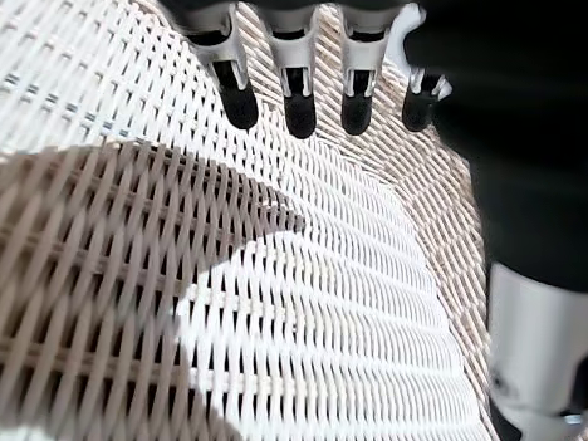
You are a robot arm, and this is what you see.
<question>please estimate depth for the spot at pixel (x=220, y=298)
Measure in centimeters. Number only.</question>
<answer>13.4</answer>
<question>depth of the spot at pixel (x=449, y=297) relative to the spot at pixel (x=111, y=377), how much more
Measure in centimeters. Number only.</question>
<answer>16.0</answer>
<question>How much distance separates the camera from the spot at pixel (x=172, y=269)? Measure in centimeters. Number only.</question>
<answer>12.7</answer>
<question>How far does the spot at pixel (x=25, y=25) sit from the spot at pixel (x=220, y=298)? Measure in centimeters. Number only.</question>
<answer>11.5</answer>
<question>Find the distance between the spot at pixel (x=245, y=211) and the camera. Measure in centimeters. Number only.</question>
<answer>16.8</answer>
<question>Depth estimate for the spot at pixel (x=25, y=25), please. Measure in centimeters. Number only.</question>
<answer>14.1</answer>
